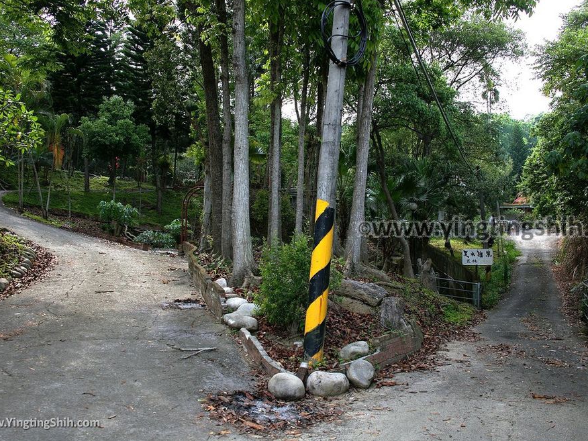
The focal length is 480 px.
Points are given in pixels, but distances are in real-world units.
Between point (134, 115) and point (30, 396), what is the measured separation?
104 feet

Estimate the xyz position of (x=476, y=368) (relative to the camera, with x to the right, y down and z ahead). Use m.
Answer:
(2.81, 2.28, 7.44)

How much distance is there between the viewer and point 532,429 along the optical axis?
15.8 ft

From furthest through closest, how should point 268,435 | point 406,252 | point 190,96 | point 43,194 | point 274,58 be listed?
point 43,194 > point 190,96 > point 406,252 > point 274,58 > point 268,435

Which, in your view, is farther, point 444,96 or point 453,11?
point 444,96

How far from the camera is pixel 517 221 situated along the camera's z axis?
54.8 m

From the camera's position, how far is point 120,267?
13825 mm

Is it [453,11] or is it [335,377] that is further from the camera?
[453,11]

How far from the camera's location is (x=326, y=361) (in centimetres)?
656

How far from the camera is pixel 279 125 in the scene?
36.1 ft

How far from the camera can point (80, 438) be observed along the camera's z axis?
4320mm

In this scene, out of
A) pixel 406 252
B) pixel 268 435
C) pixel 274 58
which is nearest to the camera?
pixel 268 435

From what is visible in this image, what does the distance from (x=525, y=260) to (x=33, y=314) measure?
105ft

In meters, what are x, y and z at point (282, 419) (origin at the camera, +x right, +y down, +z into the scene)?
(-0.12, 2.17, 5.30)

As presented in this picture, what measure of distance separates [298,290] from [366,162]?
4.95 m

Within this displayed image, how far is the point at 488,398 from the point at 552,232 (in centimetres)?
3397

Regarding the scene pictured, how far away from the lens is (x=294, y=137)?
1980 cm

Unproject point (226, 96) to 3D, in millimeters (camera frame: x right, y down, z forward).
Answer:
(-1634, -3009, 11777)

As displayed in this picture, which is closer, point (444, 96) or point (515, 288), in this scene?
point (444, 96)

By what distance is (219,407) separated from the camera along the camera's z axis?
5444mm

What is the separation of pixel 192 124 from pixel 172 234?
7851mm

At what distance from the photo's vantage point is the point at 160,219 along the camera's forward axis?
31.6m

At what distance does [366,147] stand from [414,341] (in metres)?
4.73
